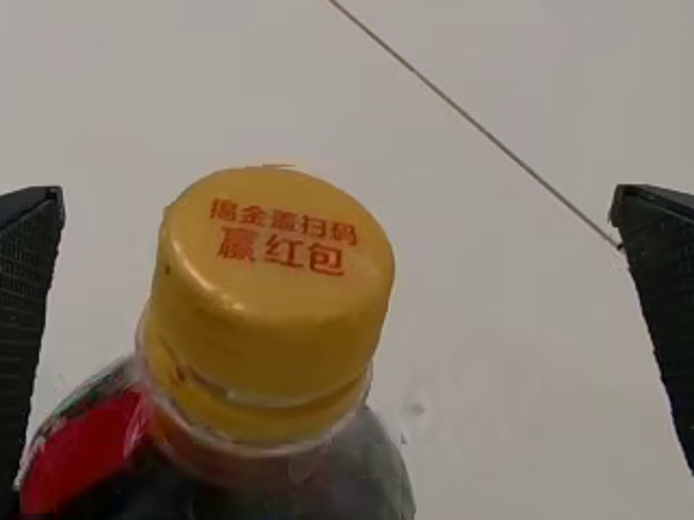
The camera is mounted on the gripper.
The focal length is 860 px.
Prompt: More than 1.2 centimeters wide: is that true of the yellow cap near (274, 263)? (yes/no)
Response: Yes

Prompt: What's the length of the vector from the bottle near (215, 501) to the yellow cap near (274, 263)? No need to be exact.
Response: 3 centimeters

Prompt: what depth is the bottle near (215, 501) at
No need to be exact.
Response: 10 centimeters

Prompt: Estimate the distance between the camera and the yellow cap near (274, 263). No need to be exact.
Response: 9 centimeters

